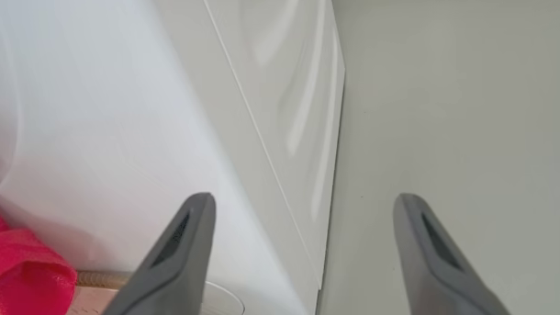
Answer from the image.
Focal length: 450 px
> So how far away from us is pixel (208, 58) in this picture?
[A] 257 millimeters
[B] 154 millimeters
[A] 257 millimeters
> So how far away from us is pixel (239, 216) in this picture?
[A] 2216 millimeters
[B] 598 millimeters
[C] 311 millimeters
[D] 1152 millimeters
[C] 311 millimeters
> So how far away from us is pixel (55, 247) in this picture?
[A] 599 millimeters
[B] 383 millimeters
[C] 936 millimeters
[B] 383 millimeters
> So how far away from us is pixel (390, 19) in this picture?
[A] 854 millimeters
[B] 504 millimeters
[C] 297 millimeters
[A] 854 millimeters
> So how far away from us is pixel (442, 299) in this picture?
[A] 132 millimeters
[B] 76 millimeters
[B] 76 millimeters
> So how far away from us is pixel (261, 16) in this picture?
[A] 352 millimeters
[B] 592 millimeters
[A] 352 millimeters
